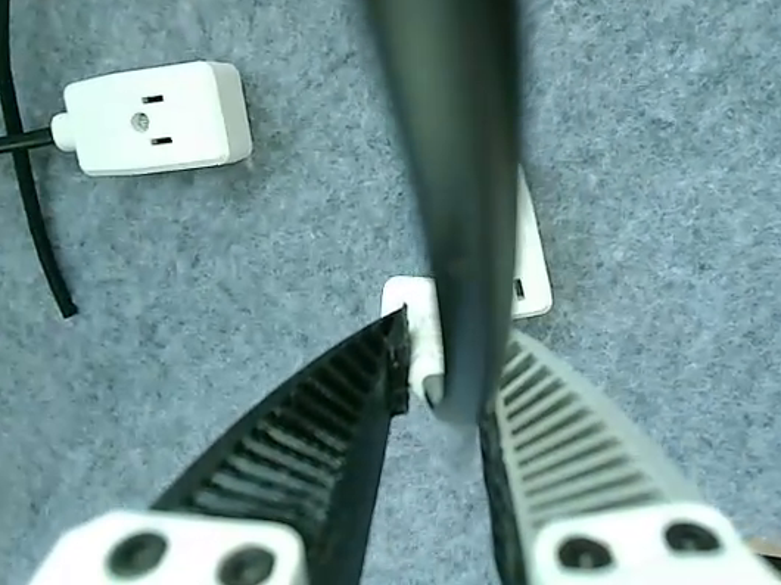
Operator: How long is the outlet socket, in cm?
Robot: 6 cm, roughly.
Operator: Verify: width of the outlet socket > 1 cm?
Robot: yes
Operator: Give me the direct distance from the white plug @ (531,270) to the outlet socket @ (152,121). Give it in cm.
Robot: roughly 12 cm
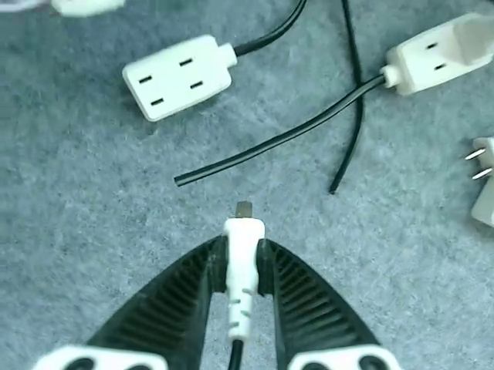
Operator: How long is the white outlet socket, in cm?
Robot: 5 cm, roughly.
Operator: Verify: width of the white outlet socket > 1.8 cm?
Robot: yes
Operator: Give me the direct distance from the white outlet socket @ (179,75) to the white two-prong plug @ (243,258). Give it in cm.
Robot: roughly 10 cm
